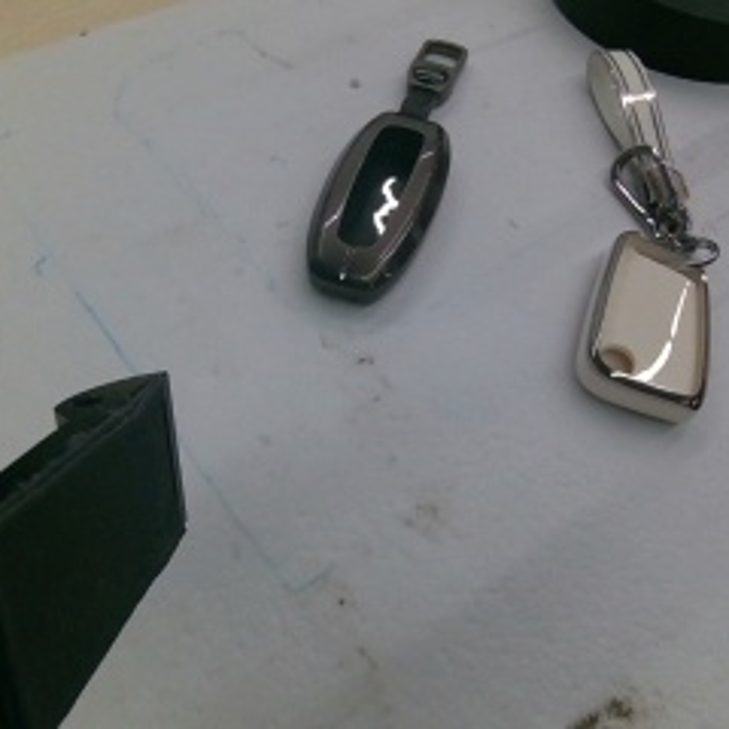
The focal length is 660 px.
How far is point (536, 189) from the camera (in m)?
0.265
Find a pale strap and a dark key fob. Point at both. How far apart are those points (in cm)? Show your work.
Pale strap: at (627, 86), depth ≈ 27.6 cm
Dark key fob: at (375, 205), depth ≈ 23.0 cm
Gap across the image ≈ 11.9 cm
Depth gap = 27.6 - 23.0 = 4.6 cm
Straight-line distance = √(gap across the image² + depth gap²) = √(11.9² + 4.6²) = 12.8 cm
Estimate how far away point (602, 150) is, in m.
0.282
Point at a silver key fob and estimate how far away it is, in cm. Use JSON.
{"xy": [642, 323], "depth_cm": 21.7}
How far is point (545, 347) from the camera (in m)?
0.226
